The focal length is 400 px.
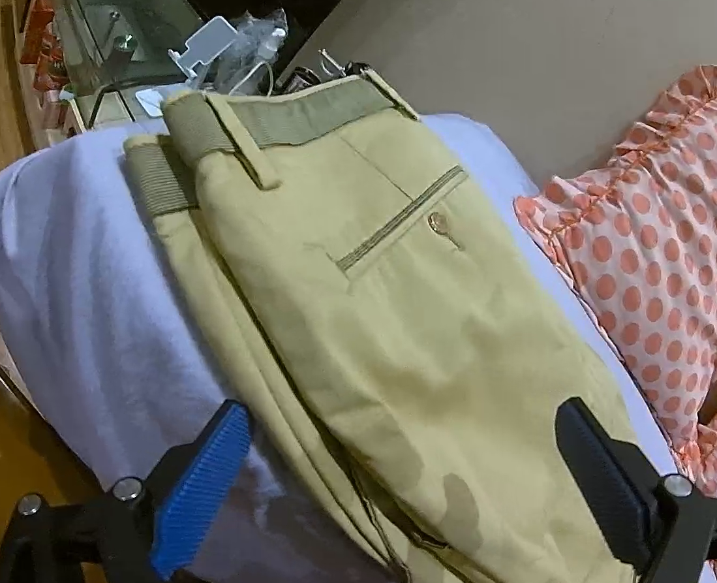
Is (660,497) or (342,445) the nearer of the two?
(660,497)

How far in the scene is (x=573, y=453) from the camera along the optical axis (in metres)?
0.09

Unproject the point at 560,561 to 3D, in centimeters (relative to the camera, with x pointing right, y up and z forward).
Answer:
(9.6, -13.6, 14.6)

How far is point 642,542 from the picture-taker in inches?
2.02

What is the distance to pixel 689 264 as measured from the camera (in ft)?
1.28

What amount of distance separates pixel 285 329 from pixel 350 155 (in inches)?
4.37

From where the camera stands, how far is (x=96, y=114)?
0.49 metres

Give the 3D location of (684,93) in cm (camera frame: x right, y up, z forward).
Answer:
(50.0, 32.1, 41.1)

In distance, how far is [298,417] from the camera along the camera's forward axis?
0.371 ft

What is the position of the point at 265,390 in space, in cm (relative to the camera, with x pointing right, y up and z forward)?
(-2.8, -2.8, 11.2)

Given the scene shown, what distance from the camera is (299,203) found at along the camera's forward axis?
154 millimetres

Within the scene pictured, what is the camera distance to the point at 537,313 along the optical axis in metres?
0.21

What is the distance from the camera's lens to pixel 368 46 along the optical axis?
0.68 meters

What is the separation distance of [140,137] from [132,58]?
2.239 feet

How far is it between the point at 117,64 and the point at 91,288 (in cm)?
68.1

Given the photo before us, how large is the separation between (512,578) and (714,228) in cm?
54.6

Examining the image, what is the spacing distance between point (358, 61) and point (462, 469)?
2.524ft

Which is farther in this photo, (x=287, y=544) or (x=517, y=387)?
(x=517, y=387)

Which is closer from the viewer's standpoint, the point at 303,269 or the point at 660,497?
the point at 660,497

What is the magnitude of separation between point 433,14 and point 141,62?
549 millimetres

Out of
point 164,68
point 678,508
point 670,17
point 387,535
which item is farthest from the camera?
point 164,68

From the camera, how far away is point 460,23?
22.50 inches

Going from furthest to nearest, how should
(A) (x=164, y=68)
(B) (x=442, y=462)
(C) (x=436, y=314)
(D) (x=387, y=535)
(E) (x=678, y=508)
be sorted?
(A) (x=164, y=68) > (C) (x=436, y=314) > (B) (x=442, y=462) > (D) (x=387, y=535) > (E) (x=678, y=508)
